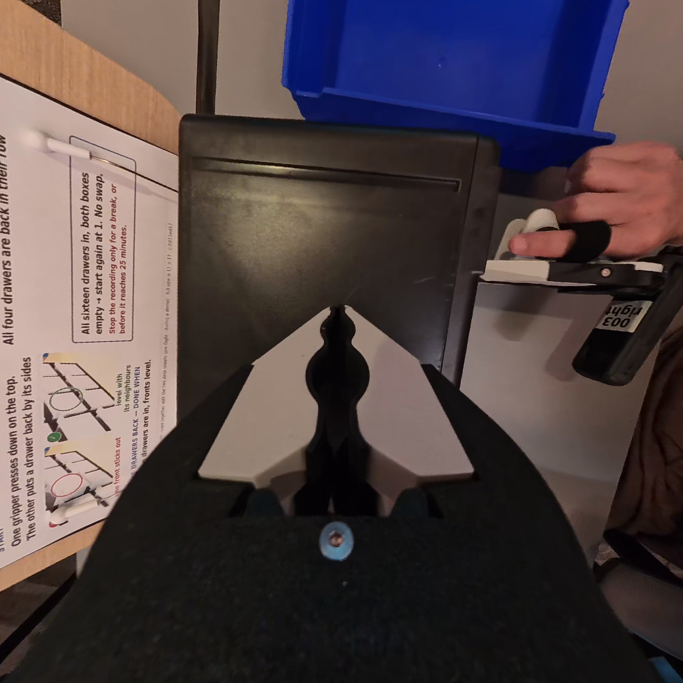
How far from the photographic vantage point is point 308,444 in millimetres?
70

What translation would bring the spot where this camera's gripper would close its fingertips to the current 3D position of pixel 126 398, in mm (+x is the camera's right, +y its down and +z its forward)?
(-165, 59, 68)

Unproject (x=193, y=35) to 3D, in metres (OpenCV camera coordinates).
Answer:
(-0.167, -0.346, 0.323)

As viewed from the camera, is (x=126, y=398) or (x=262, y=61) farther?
(x=262, y=61)

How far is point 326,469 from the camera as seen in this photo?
0.16m

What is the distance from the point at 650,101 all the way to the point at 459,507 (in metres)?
0.51

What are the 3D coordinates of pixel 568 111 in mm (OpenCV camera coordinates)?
(236, -239, 298)

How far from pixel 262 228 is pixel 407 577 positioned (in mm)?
151

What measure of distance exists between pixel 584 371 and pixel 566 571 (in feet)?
0.97

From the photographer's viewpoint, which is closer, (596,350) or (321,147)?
(321,147)

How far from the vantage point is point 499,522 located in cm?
5.6

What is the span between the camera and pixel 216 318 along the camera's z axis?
159mm

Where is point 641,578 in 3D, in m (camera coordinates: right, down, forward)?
(0.386, 0.305, 0.369)

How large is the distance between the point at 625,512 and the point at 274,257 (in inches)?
25.12

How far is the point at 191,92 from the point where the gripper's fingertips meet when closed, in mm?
372

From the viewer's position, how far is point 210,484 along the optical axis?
6.2cm

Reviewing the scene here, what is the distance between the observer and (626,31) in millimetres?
308

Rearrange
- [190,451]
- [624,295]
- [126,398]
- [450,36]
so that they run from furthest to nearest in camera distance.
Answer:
[450,36], [624,295], [126,398], [190,451]

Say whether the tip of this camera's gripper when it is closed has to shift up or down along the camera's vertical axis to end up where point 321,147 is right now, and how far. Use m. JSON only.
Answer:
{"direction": "up", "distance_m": 0.082}

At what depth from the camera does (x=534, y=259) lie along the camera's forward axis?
0.809 feet

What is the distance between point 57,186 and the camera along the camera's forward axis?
17.0 cm

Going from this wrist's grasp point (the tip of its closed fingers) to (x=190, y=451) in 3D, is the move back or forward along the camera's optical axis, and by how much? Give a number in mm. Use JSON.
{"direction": "back", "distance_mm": 84}

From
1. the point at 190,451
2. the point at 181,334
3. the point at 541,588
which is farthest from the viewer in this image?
the point at 181,334

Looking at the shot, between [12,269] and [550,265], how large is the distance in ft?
1.17

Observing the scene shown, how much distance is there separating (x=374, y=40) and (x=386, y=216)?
31.9 cm

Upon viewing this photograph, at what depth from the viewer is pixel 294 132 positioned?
0.464ft

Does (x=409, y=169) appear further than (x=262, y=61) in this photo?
No
